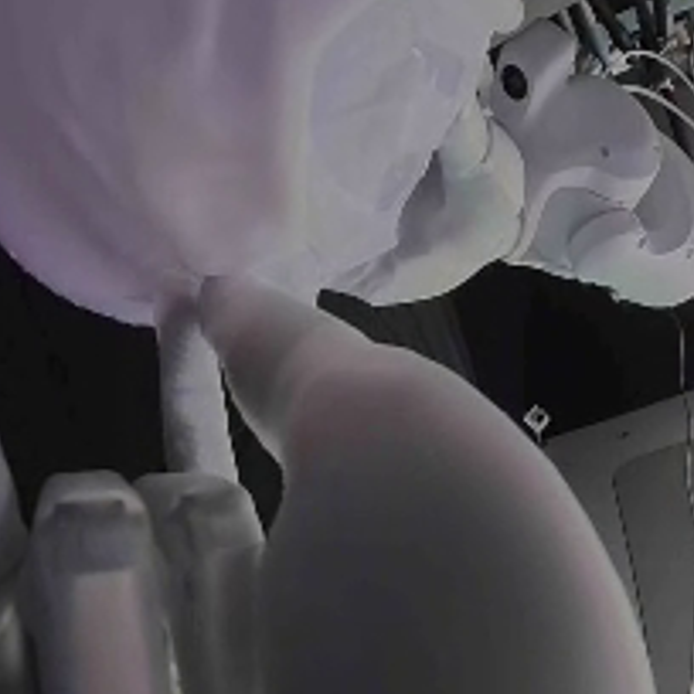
- Depth check: is the spot at <549, 335> in front of the spot at <617, 481> from the camera's point of view?
= no
- If I'm looking through this camera, how far away is the spot at <8, 321>? Answer in meters.
= 0.53
- Depth of the spot at <556, 297> from the viewer? Answer in meters.
= 2.72
- Taking depth into account, what's the distance between the spot at <552, 369> and the spot at <617, 481>? Answer in meters.
= 0.72
